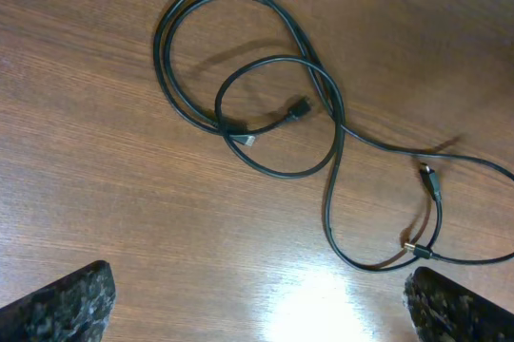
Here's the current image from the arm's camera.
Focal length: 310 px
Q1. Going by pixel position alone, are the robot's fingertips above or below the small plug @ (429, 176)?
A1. Below.

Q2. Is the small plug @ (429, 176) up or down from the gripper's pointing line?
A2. Down.

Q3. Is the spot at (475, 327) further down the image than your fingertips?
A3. Yes.

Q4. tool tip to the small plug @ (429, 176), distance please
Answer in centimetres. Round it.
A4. Around 35 centimeters.

